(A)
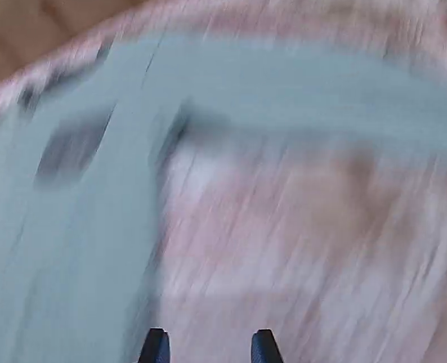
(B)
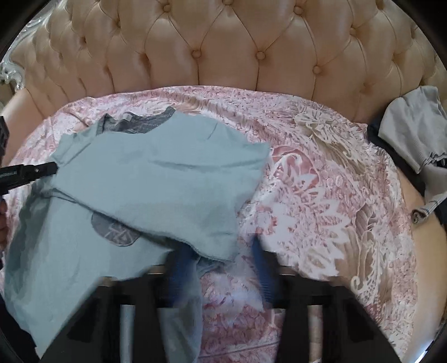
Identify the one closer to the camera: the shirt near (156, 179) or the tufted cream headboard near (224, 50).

the shirt

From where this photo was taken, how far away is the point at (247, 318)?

10.5 cm

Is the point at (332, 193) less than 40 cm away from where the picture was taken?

yes

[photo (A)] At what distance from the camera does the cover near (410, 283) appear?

13.3 cm

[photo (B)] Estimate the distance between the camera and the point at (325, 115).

28.0 cm

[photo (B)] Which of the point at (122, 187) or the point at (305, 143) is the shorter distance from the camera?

the point at (122, 187)

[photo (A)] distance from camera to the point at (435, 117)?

18.5 cm

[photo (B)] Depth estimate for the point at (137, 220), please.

13.2 cm

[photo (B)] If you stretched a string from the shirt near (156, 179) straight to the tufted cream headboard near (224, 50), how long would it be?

32.0 cm

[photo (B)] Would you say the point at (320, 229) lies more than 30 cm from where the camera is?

no

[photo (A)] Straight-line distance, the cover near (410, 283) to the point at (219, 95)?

17.1 cm

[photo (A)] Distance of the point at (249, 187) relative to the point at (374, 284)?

8.2 cm

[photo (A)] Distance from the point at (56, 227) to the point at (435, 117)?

25.4 cm

